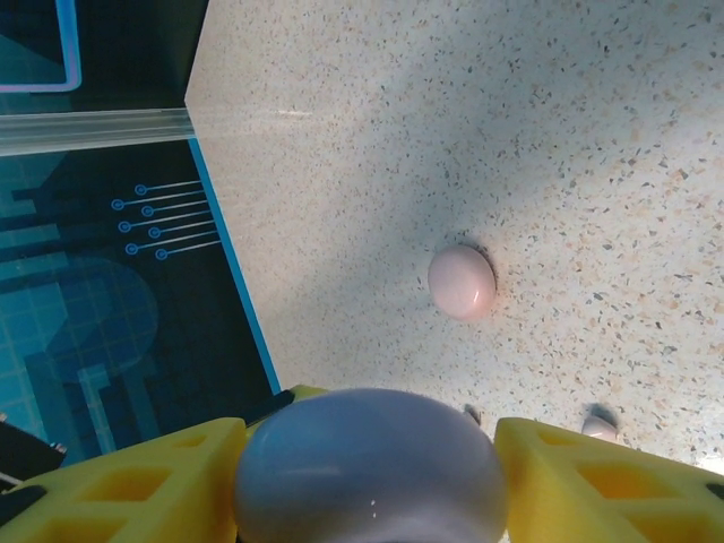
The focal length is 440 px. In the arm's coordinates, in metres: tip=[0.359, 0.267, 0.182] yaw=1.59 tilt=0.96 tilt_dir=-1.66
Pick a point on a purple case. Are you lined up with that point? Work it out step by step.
Purple case: pixel (367, 463)
Where the gripper would land, going straight down: (701, 269)
Error right in the image ≈ 0.015 m (as if seen from straight overhead; perspective puts the point's pixel left of the landing spot)
Error up in the image ≈ 0.013 m (as if seen from straight overhead; perspective puts the point's pixel below the landing spot)
Image right, in the arm's axes = (cos(yaw), sin(yaw)) = (cos(1.59), sin(1.59)) = (-0.019, 1.000)
Image up, in the arm's axes = (-sin(yaw), cos(yaw)) = (-1.000, -0.019)
Move = error right × image right + error up × image up = 0.015 × (-0.019, 1.000) + 0.013 × (-1.000, -0.019) = (-0.013, 0.015) m
New position = tip + move = (0.359, 0.267) + (-0.013, 0.015) = (0.346, 0.282) m
Distance to move = √((-0.013)² + 0.015²) = 0.01985 m
Lined up (within 0.02 m)? 0.01985 < 0.02, so yes
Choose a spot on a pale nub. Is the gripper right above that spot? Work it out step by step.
Pale nub: pixel (601, 425)
Where the gripper would land, going straight down: (701, 269)
Error right in the image ≈ -0.023 m
Error up in the image ≈ -0.094 m
Image right, in the arm's axes = (cos(yaw), sin(yaw)) = (cos(1.59), sin(1.59)) = (-0.019, 1.000)
Image up, in the arm's axes = (-sin(yaw), cos(yaw)) = (-1.000, -0.019)
Move = error right × image right + error up × image up = -0.023 × (-0.019, 1.000) + (-0.094) × (-1.000, -0.019) = (0.094, -0.021) m
New position = tip + move = (0.359, 0.267) + (0.094, -0.021) = (0.453, 0.246) m
Distance to move = √(0.094² + (-0.021)²) = 0.096 m
Lined up (within 0.02 m)? 0.096 ≥ 0.02, so no
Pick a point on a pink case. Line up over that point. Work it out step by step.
Pink case: pixel (460, 282)
Where the gripper would land, going straight down: (701, 269)
Error right in the image ≈ -0.114 m
Error up in the image ≈ -0.038 m
Image right, in the arm's axes = (cos(yaw), sin(yaw)) = (cos(1.59), sin(1.59)) = (-0.019, 1.000)
Image up, in the arm's axes = (-sin(yaw), cos(yaw)) = (-1.000, -0.019)
Move = error right × image right + error up × image up = -0.114 × (-0.019, 1.000) + (-0.038) × (-1.000, -0.019) = (0.040, -0.113) m
New position = tip + move = (0.359, 0.267) + (0.040, -0.113) = (0.399, 0.154) m
Distance to move = √(0.040² + (-0.113)²) = 0.120 m
Already lined up (within 0.02 m)? 0.120 ≥ 0.02, so no
